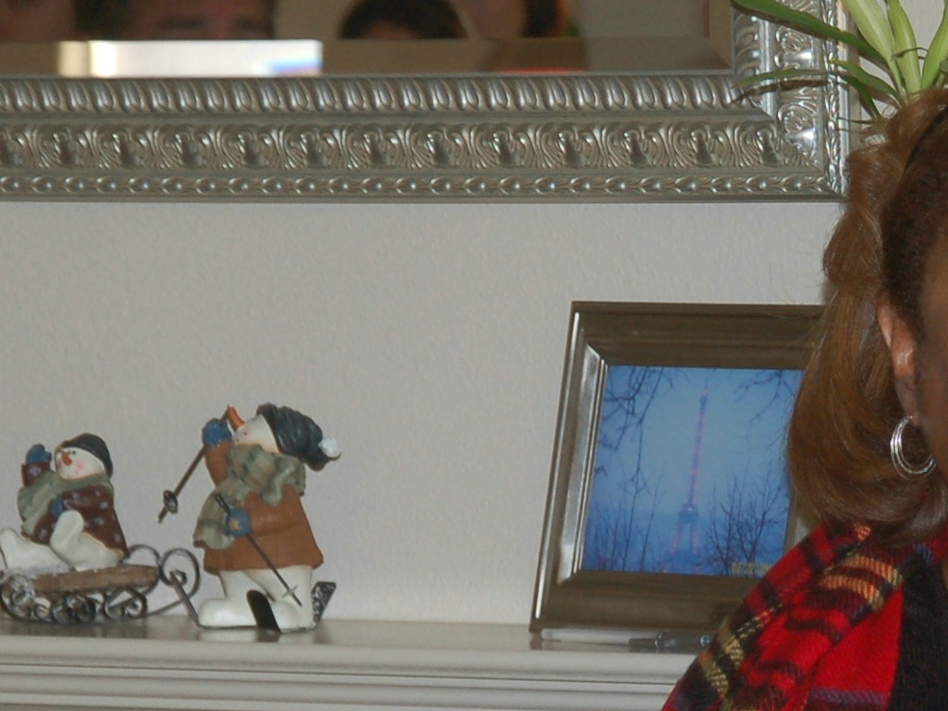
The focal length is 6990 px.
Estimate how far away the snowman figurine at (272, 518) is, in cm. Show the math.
Edges: (272, 404), (254, 627)
Physical size ≈ 14.2 cm
Size in pixels = sqrt((272 - 254)^2 + (627 - 404)^2) = 224 px
Distance = focal length * physical size / size in pixels = 6990 * 14.2 / 224 = 443.1 cm
